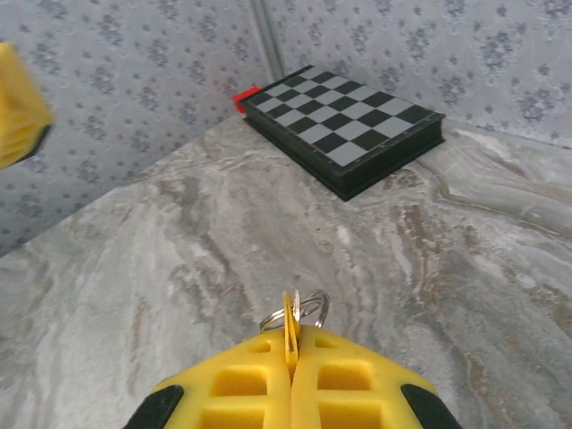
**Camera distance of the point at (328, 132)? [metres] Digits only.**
0.521

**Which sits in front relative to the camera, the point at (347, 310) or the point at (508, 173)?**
point at (347, 310)

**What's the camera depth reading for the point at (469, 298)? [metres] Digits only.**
0.323

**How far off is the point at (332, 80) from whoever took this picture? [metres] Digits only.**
0.646

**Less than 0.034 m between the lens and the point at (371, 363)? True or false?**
false

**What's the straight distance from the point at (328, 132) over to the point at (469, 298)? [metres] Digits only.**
0.302

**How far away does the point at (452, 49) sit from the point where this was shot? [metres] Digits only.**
0.487

